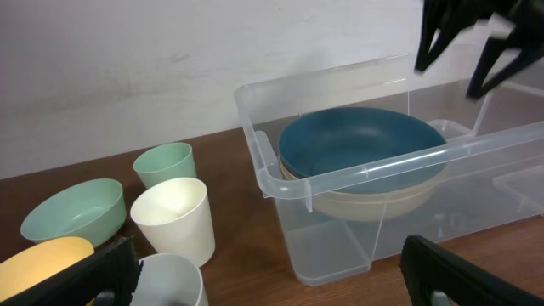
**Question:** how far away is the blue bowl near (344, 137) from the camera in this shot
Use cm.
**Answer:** about 42.7 centimetres

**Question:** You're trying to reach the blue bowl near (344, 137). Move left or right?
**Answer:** right

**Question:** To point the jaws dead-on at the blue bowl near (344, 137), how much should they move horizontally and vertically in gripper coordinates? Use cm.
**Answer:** right: 11.1 centimetres; down: 9.3 centimetres

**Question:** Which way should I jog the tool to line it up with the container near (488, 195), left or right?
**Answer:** right

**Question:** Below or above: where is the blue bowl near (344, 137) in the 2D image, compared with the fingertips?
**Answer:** above

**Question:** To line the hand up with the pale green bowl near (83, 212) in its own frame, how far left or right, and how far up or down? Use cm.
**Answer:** left: 28.7 centimetres; down: 19.1 centimetres

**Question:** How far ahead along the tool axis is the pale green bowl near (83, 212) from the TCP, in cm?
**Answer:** about 26.1 centimetres

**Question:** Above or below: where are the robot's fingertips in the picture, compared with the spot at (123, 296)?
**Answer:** above

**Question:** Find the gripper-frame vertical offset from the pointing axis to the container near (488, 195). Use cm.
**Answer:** down: 7.7 centimetres

